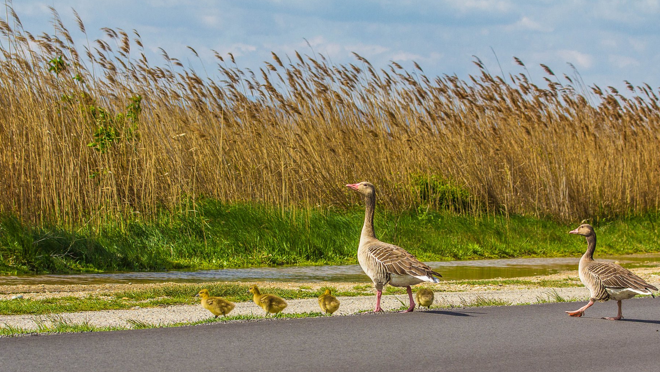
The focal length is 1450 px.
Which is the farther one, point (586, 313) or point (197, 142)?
point (197, 142)

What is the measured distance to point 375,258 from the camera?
15195 millimetres

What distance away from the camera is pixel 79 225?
86.1 ft

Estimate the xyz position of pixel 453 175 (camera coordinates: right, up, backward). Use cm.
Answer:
(305, 27, -3586)

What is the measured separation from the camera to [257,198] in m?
30.8

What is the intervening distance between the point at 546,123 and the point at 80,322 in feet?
86.7

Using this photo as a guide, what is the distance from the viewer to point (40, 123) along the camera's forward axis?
26.3 metres

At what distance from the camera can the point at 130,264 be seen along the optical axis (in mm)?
25078

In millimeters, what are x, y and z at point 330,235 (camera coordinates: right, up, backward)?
(0, -1016, -29956)

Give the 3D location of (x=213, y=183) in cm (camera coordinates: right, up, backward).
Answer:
(-248, 5, -3090)

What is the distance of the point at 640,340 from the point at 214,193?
1814cm

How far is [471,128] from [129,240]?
43.5 ft

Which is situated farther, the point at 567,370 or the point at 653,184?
the point at 653,184

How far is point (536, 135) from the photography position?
1508 inches

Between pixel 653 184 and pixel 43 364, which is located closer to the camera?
pixel 43 364

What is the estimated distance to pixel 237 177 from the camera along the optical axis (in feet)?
103

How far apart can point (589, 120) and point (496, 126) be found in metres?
4.10

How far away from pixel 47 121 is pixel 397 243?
322 inches

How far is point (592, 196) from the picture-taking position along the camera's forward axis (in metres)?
39.4

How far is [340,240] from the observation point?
29.9 metres

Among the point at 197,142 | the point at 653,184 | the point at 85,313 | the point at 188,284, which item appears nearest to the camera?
the point at 85,313

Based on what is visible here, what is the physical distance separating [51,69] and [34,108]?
150cm

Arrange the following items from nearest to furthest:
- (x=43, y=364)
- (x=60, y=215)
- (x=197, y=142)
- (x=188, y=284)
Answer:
(x=43, y=364) < (x=188, y=284) < (x=60, y=215) < (x=197, y=142)
